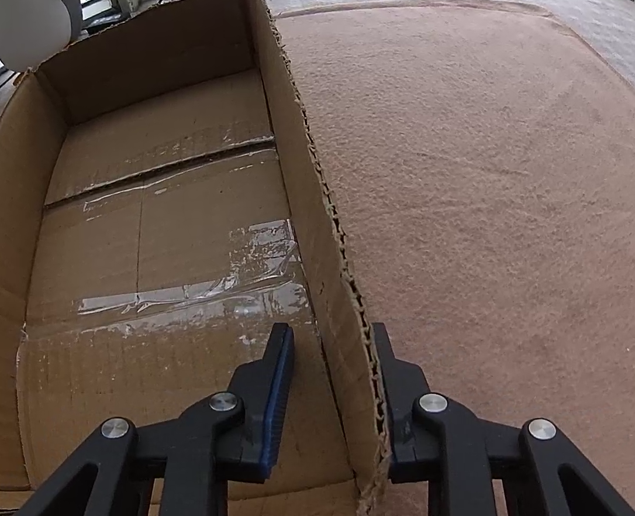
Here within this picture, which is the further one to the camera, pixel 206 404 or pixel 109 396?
pixel 109 396

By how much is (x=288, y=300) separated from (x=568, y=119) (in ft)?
0.70

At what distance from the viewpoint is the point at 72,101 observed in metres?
0.20

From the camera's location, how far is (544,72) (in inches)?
8.26

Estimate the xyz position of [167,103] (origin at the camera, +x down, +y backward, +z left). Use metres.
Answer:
(-0.099, -0.206, 0.099)

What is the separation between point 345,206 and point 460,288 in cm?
6.3

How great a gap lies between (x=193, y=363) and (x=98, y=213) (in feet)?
0.34

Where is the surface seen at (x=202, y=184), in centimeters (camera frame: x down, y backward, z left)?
(-3.6, -17.2, 5.8)

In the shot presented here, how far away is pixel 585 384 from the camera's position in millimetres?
115

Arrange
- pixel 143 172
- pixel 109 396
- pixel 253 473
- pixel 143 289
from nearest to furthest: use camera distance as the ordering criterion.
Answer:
1. pixel 253 473
2. pixel 109 396
3. pixel 143 289
4. pixel 143 172

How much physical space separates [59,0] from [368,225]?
0.42 meters

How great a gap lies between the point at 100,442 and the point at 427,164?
0.17 meters

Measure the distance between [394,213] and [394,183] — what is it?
0.02 m

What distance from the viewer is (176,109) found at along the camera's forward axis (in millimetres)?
202

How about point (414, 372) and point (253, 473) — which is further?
point (414, 372)

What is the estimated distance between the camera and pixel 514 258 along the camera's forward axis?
14.5cm

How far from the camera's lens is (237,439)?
7.1cm

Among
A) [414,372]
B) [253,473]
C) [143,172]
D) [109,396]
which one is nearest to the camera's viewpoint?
[253,473]

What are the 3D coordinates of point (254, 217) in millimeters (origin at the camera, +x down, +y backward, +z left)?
(-18, -160, 29)

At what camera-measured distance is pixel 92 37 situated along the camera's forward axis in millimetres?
166

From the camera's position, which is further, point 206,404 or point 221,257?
point 221,257

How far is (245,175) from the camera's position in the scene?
17.3 centimetres

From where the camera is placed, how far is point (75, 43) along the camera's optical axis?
164mm
